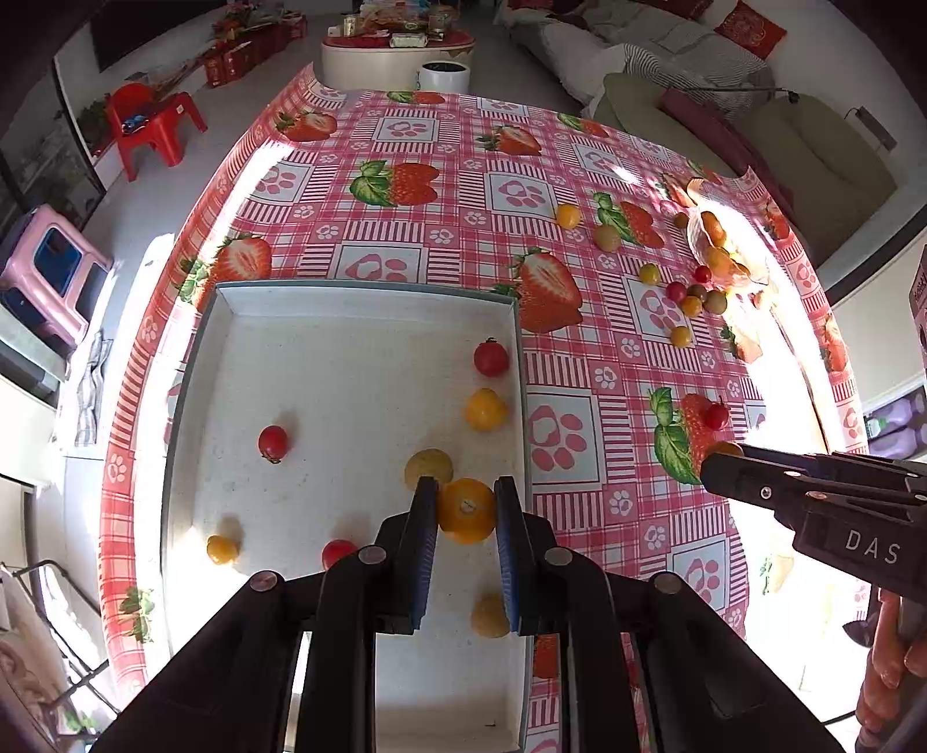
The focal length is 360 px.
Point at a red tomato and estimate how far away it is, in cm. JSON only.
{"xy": [491, 359], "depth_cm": 22.4}
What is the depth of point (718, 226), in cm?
29.4
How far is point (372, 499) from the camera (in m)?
0.194
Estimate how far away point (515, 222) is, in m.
0.295
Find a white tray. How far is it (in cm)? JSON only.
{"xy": [371, 375], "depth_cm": 22.0}
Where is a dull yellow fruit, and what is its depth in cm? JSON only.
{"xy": [429, 461], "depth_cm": 18.7}
